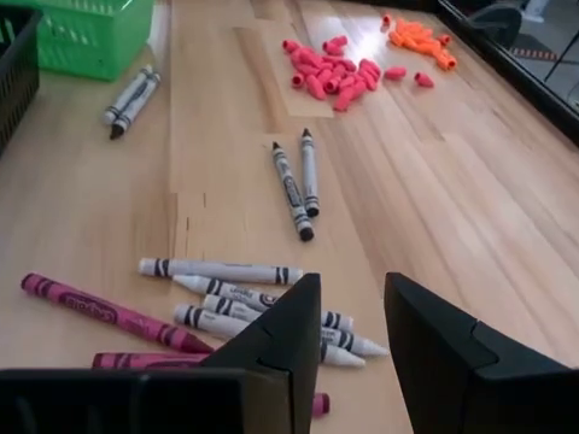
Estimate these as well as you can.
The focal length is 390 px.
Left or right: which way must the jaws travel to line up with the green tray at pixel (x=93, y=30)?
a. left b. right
a
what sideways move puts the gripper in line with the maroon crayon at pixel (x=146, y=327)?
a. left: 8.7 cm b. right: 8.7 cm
a
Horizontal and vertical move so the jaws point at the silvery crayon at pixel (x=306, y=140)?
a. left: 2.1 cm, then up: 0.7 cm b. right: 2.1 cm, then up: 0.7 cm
a
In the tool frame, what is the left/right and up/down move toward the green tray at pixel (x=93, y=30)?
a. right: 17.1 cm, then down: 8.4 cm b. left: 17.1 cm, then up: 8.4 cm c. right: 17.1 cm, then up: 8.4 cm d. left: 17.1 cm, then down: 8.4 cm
b
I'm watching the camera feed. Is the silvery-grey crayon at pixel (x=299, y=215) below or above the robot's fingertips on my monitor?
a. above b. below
a
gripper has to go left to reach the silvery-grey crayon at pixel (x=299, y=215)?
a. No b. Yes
b
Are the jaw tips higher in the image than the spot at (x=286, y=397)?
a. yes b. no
a
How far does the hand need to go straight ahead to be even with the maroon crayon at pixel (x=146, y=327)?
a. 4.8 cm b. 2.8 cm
a
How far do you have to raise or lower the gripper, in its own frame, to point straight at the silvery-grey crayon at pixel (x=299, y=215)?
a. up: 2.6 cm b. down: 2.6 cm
b
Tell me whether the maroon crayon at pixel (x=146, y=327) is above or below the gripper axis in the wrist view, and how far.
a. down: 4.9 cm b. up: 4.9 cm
a
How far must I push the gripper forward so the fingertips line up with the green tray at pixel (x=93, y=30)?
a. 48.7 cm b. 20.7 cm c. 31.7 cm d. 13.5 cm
b
